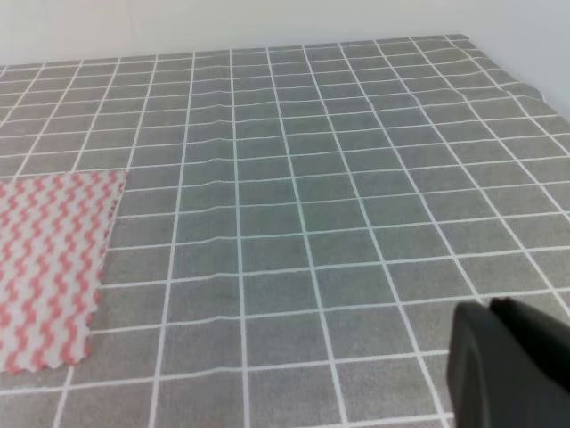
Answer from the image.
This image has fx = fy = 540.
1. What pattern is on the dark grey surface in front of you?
A grid of light lines
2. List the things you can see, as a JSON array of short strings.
["grey tiled surface", "red and white cloth", "black gripper part", "white background"]
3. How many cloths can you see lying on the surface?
There is one cloth on the surface.
4. How far does the pink towel at (49, 259) lie from the point of view of this shot in mm? A rough figure will do. Reply in plain English.
The z-distance from the camera to the pink towel at (49, 259) is 361 mm.
